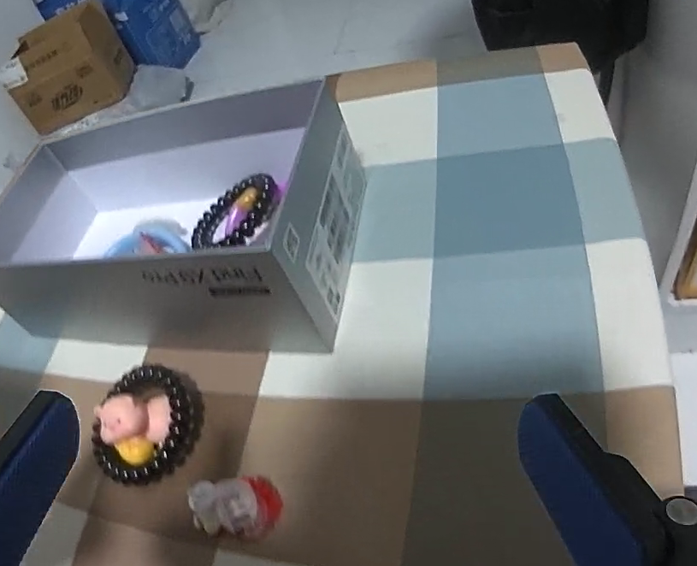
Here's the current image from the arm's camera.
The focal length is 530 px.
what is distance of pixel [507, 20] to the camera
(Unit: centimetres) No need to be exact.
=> 42
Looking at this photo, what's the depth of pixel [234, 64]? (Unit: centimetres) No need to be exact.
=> 128
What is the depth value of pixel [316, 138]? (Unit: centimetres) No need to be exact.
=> 19
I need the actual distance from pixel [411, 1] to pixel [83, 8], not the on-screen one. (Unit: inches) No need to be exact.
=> 33
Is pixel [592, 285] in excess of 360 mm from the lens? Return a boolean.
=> False
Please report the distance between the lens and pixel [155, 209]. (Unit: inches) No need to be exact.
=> 11
